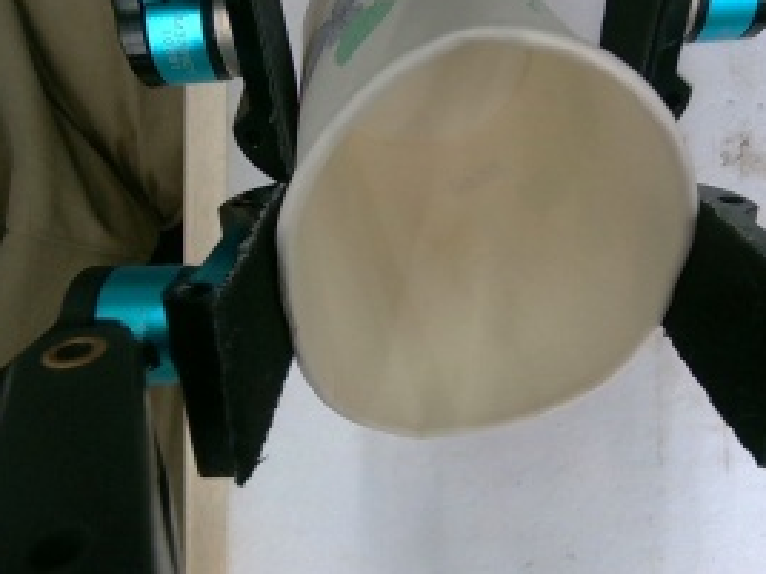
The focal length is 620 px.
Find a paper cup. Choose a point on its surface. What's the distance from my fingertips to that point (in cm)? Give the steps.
Where the fingertips would meet: at (479, 306), depth ~ 11.2 cm
Paper cup: at (487, 215), depth ~ 12.6 cm
Forward = object depth - fingertip depth = 12.6 - 11.2 = 1.4 cm
Right of the fingertips ~ 0.3 cm
Down from the fingertips ~ -1.7 cm
Distance = sqrt(forward**2 + right**2 + down**2) = sqrt(1.4**2 + 0.3**2 + (-1.7)**2) = 2.2 cm
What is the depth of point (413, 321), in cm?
11.0
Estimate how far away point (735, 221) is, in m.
0.085
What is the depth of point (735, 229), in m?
0.082
